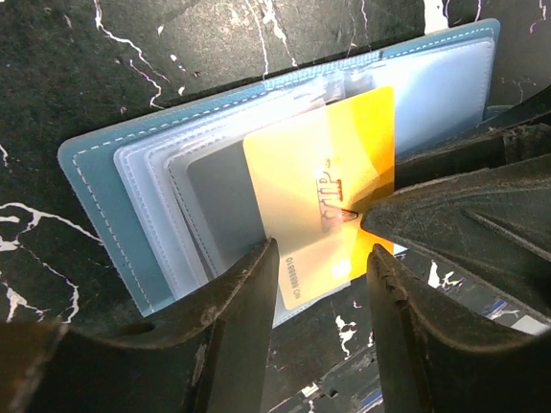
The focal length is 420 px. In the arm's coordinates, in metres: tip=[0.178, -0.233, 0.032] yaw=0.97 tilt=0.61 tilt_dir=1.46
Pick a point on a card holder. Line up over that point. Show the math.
Card holder: pixel (119, 169)
Going straight down, the gripper lands at: (308, 236)
Offset right in the image ≈ -0.054 m
Offset up in the image ≈ 0.040 m
Image right, in the arm's axes = (cos(yaw), sin(yaw)) = (cos(0.97), sin(0.97)) = (0.565, 0.825)
Image up, in the arm's axes = (-sin(yaw), cos(yaw)) = (-0.825, 0.565)
Move = offset right × image right + offset up × image up = -0.054 × (0.565, 0.825) + 0.040 × (-0.825, 0.565) = (-0.064, -0.022) m
Goal = tip + move = (0.178, -0.233) + (-0.064, -0.022) = (0.114, -0.255) m
Distance to move = √((-0.064)² + (-0.022)²) = 0.068 m
Already lined up (within 0.02 m)? 0.068 ≥ 0.02, so no
